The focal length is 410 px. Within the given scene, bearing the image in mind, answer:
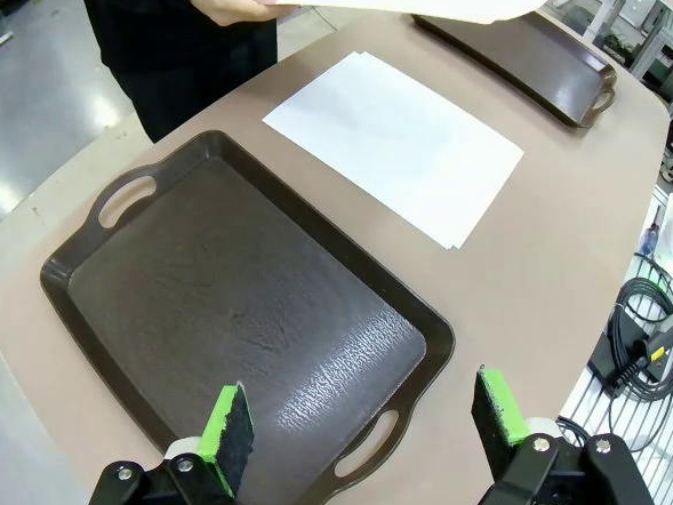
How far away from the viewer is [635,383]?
0.558 m

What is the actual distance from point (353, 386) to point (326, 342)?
0.054 m

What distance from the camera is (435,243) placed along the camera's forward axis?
0.479 metres

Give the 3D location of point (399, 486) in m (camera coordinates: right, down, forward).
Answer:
(0.062, 0.233, 0.362)

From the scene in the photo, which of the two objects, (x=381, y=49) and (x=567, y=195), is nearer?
(x=567, y=195)

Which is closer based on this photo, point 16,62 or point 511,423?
point 511,423

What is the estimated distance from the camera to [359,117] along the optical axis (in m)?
0.552

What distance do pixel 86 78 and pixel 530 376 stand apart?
232.7 centimetres

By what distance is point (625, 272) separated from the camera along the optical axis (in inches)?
19.59

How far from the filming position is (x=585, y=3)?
2782mm

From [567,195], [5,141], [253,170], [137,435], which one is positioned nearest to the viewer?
[137,435]

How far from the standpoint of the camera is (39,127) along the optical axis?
1614mm

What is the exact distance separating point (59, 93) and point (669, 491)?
2.740 metres

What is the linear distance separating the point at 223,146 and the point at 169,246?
0.141 metres

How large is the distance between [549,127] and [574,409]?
46.3cm

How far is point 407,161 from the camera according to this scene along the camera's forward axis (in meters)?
0.527

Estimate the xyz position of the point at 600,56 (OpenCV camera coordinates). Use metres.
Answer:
(0.555, -0.423, 0.678)

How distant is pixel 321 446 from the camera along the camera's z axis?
0.369 m

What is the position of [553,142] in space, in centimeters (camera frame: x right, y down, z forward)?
(34.8, -18.1, 58.4)

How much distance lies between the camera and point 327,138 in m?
0.529

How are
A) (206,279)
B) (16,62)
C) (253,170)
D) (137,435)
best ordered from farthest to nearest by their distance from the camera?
(16,62) > (253,170) > (206,279) > (137,435)

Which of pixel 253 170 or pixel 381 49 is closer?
pixel 253 170

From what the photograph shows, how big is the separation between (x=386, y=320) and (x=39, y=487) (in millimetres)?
1410
